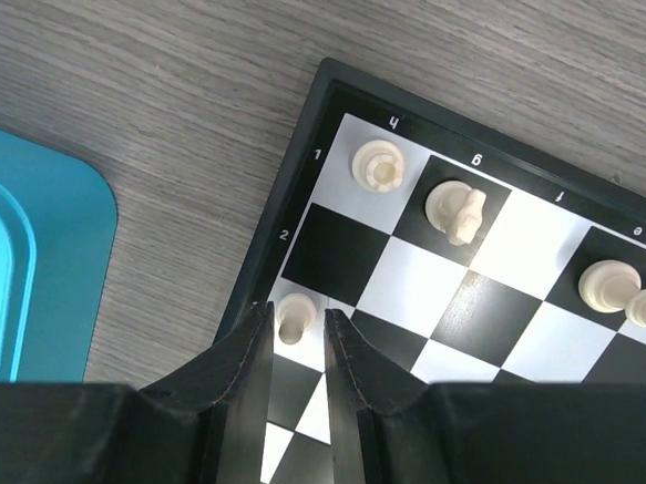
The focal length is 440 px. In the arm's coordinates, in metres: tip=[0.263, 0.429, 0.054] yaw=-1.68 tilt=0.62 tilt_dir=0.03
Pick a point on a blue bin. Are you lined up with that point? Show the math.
Blue bin: pixel (31, 210)
Spot straight below the gripper: (301, 303)
Offset right in the image ≈ -0.080 m
Offset up in the image ≈ 0.038 m
Image right, in the arm's axes = (cos(yaw), sin(yaw)) = (cos(-1.68), sin(-1.68)) = (-0.109, -0.994)
Image up, in the arm's axes = (-sin(yaw), cos(yaw)) = (0.994, -0.109)
Move = offset right × image right + offset up × image up = -0.080 × (-0.109, -0.994) + 0.038 × (0.994, -0.109) = (0.046, 0.075) m
Target = tip + move = (0.263, 0.429) + (0.046, 0.075) = (0.309, 0.504) m
Length of the move = √(0.046² + 0.075²) = 0.088 m
Lined up (within 0.02 m)? 0.088 ≥ 0.02, so no
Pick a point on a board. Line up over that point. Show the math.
Board: pixel (484, 310)
Spot straight below the gripper: (301, 303)
Offset right in the image ≈ 0.070 m
Offset up in the image ≈ -0.002 m
Image right, in the arm's axes = (cos(yaw), sin(yaw)) = (cos(-1.68), sin(-1.68)) = (-0.109, -0.994)
Image up, in the arm's axes = (-sin(yaw), cos(yaw)) = (0.994, -0.109)
Move = offset right × image right + offset up × image up = 0.070 × (-0.109, -0.994) + (-0.002) × (0.994, -0.109) = (-0.010, -0.069) m
Target = tip + move = (0.263, 0.429) + (-0.010, -0.069) = (0.253, 0.360) m
Length of the move = √((-0.010)² + (-0.069)²) = 0.070 m
Already lined up (within 0.02 m)? 0.070 ≥ 0.02, so no
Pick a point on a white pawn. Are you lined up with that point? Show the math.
White pawn: pixel (609, 285)
Spot straight below the gripper: (301, 303)
Offset right in the image ≈ 0.107 m
Offset up in the image ≈ 0.012 m
Image right, in the arm's axes = (cos(yaw), sin(yaw)) = (cos(-1.68), sin(-1.68)) = (-0.109, -0.994)
Image up, in the arm's axes = (-sin(yaw), cos(yaw)) = (0.994, -0.109)
Move = offset right × image right + offset up × image up = 0.107 × (-0.109, -0.994) + 0.012 × (0.994, -0.109) = (0.000, -0.108) m
Target = tip + move = (0.263, 0.429) + (0.000, -0.108) = (0.263, 0.321) m
Length of the move = √(0.000² + (-0.108)²) = 0.108 m
Lined up (within 0.02 m)? 0.108 ≥ 0.02, so no
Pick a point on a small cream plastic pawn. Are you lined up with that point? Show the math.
Small cream plastic pawn: pixel (454, 204)
Spot straight below the gripper: (301, 303)
Offset right in the image ≈ 0.050 m
Offset up in the image ≈ 0.040 m
Image right, in the arm's axes = (cos(yaw), sin(yaw)) = (cos(-1.68), sin(-1.68)) = (-0.109, -0.994)
Image up, in the arm's axes = (-sin(yaw), cos(yaw)) = (0.994, -0.109)
Move = offset right × image right + offset up × image up = 0.050 × (-0.109, -0.994) + 0.040 × (0.994, -0.109) = (0.034, -0.054) m
Target = tip + move = (0.263, 0.429) + (0.034, -0.054) = (0.297, 0.375) m
Length of the move = √(0.034² + (-0.054)²) = 0.064 m
Lined up (within 0.02 m)? 0.064 ≥ 0.02, so no
